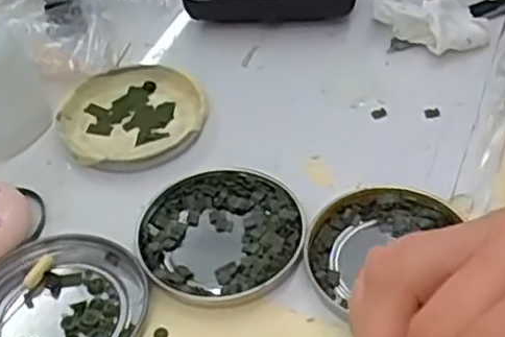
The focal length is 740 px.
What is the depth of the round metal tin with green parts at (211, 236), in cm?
35.6
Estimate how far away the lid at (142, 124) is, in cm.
41.3
